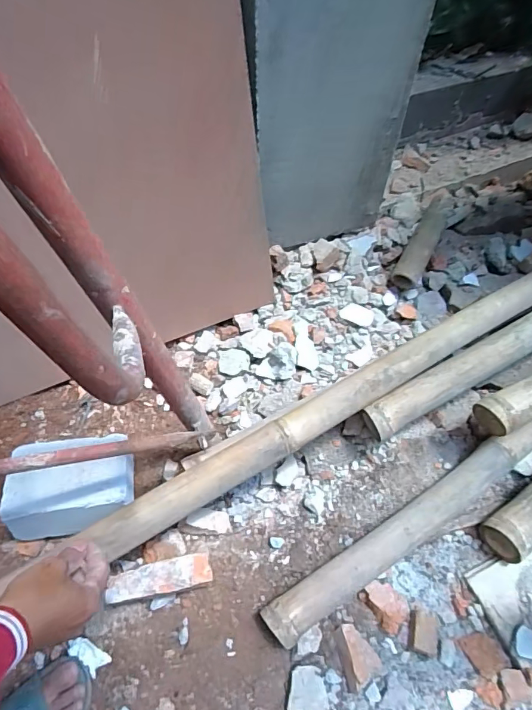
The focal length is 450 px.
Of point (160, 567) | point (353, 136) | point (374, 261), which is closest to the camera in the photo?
point (160, 567)

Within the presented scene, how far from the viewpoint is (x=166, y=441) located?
0.686 m

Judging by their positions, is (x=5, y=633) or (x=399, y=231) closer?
(x=5, y=633)

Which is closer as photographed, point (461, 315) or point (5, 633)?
point (5, 633)

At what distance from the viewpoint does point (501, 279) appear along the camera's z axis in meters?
1.065

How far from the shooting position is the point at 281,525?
32.88 inches

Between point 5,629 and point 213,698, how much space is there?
18.66 inches

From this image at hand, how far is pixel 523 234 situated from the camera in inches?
45.39

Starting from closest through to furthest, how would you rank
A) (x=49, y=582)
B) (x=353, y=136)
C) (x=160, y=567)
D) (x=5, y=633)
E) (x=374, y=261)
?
1. (x=5, y=633)
2. (x=49, y=582)
3. (x=160, y=567)
4. (x=353, y=136)
5. (x=374, y=261)

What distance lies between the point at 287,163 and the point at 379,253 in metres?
0.340

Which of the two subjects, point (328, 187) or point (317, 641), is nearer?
point (317, 641)

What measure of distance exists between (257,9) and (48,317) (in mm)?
628

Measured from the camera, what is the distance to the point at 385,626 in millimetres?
709

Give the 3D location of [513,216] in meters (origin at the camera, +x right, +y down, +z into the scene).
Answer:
(0.643, -0.359, 1.160)

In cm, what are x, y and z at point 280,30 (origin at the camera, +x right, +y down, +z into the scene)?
(2.2, -48.5, 66.6)

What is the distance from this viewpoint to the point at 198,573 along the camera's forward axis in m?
0.689

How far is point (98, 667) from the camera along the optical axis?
0.690m

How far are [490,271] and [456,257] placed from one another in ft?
0.283

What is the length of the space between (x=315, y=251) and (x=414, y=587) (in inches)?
27.85

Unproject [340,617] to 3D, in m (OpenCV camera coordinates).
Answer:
(0.121, 0.428, 0.730)

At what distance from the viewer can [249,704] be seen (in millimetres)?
685

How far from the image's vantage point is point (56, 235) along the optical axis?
375 mm

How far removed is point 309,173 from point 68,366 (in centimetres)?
76.0
